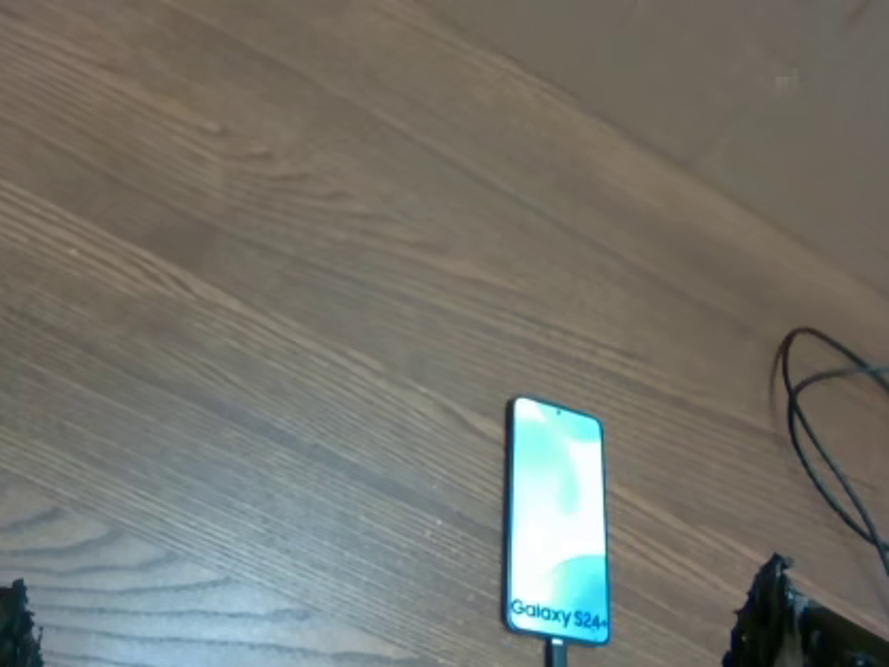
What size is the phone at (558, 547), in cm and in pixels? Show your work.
Real size ≈ 15.4 cm
Opposite edges: (558, 405), (558, 636)
Apparent size = 636 - 405 = 231 px
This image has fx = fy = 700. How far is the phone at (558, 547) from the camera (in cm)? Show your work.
Depth = focal length * real size / apparent size = 700 * 15.4 / 231 = 46.7 cm
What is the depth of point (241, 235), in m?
0.45
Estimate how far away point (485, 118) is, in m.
0.59
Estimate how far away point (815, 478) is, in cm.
58.3
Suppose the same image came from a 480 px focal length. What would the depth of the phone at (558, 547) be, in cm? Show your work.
Depth = focal length * real size / apparent size = 480 * 15.4 / 231 = 32.0 cm
